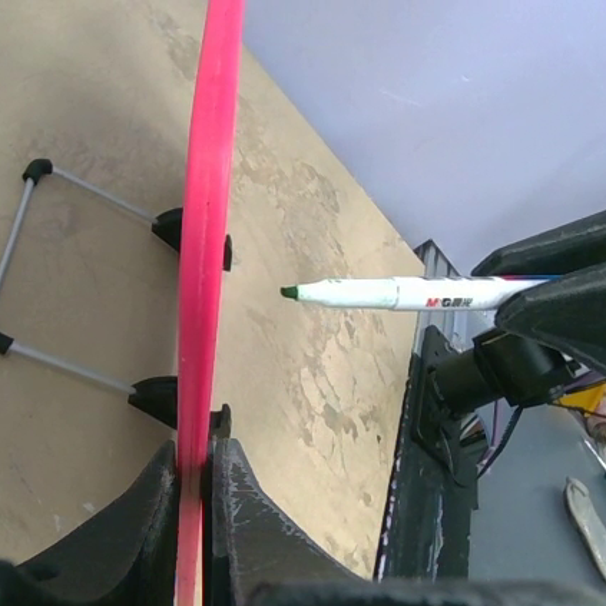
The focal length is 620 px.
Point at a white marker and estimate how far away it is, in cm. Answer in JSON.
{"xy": [398, 292], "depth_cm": 17.6}
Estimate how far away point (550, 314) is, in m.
0.186
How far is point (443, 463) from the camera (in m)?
0.629
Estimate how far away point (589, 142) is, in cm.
75.5
